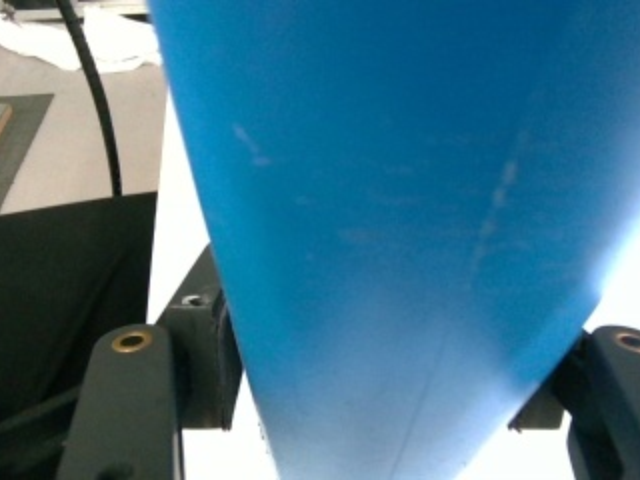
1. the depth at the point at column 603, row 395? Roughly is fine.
Maybe 65 millimetres.
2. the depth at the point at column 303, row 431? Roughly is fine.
Maybe 75 millimetres.
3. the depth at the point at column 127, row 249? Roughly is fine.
Maybe 410 millimetres.
